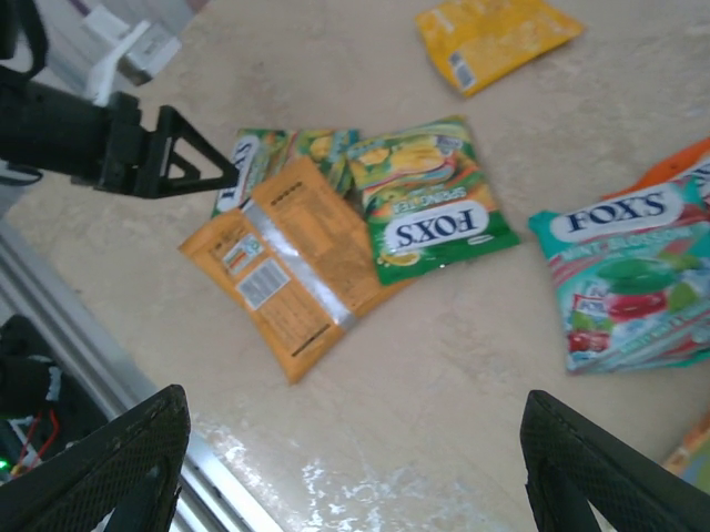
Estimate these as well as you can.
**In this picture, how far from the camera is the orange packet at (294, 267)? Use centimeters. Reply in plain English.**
From the viewpoint of this photo, the orange packet at (294, 267) is 40.6 cm away.

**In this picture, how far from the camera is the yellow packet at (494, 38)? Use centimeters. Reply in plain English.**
From the viewpoint of this photo, the yellow packet at (494, 38) is 48.9 cm away.

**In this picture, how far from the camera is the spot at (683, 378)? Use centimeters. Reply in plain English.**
From the viewpoint of this photo, the spot at (683, 378) is 35.0 cm away.

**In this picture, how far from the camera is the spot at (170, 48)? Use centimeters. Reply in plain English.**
From the viewpoint of this photo, the spot at (170, 48) is 32.0 cm away.

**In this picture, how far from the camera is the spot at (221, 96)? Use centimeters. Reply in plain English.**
From the viewpoint of this photo, the spot at (221, 96) is 57.2 cm away.

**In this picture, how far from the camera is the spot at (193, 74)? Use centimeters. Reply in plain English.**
From the viewpoint of this photo, the spot at (193, 74) is 59.9 cm away.

